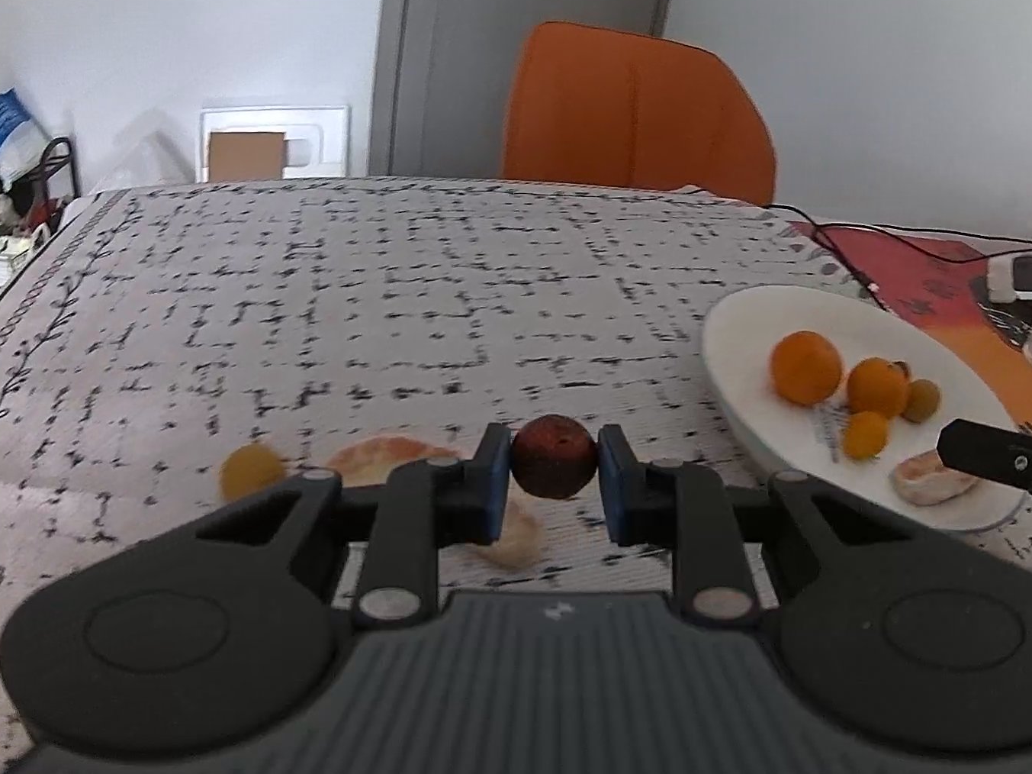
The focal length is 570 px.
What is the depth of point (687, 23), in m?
1.547
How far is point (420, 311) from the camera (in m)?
0.311
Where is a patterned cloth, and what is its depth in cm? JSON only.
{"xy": [183, 325], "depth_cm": 26.0}
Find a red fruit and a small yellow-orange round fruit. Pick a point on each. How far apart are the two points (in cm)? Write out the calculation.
Red fruit: at (552, 449), depth: about 13.8 cm
Small yellow-orange round fruit: at (806, 366), depth: about 27.9 cm
Offset in the image plane: about 13.2 cm
Depth offset = 27.9 - 13.8 = 14.1 cm
Straight-line distance = sqrt(offset in the image plane^2 + depth offset^2) = sqrt(13.2^2 + 14.1^2) = 19.3 cm
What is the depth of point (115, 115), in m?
1.252
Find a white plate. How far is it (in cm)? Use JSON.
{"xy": [806, 435], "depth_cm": 27.2}
